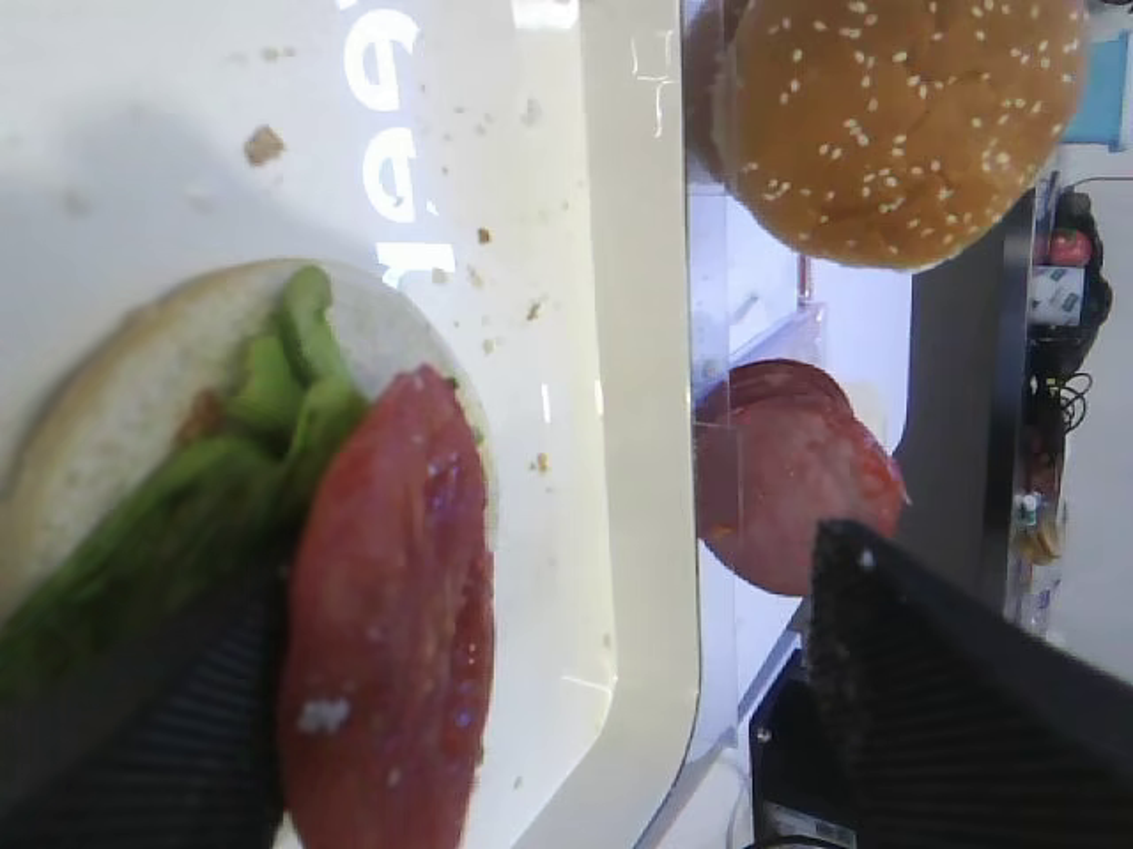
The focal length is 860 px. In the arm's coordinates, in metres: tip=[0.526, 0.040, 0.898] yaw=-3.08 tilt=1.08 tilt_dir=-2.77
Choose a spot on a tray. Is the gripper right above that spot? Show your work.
Tray: at (493, 168)
Spot straight below the gripper: (459, 562)
Gap right in the picture ≈ 0.061 m
Gap up in the picture ≈ 0.068 m
Picture right, in the arm's axes = (cos(yaw), sin(yaw)) = (cos(-3.08), sin(-3.08)) = (-0.998, -0.062)
Picture up, in the arm's axes = (-sin(yaw), cos(yaw)) = (0.062, -0.998)
Move = gap right × picture right + gap up × picture up = 0.061 × (-0.998, -0.062) + 0.068 × (0.062, -0.998) = (-0.057, -0.072) m
Goal = tip + move = (0.526, 0.040) + (-0.057, -0.072) = (0.469, -0.032) m
Length of the move = √((-0.057)² + (-0.072)²) = 0.092 m
Lined up (within 0.02 m)? 0.092 ≥ 0.02, so no
